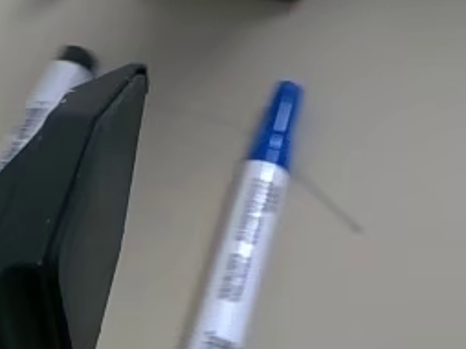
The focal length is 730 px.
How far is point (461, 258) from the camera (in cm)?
20.8
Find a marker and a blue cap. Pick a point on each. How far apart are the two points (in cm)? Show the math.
Marker: at (259, 195), depth ≈ 21.2 cm
Blue cap: at (276, 135), depth ≈ 22.8 cm
Difference in the image plane ≈ 1.7 cm
Depth difference = 22.8 − 21.2 = 1.6 cm
Distance = √(difference in the image plane² + depth difference²) = √(1.7² + 1.6²) = 2.3 cm
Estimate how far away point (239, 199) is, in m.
0.213
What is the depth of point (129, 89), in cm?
11.5
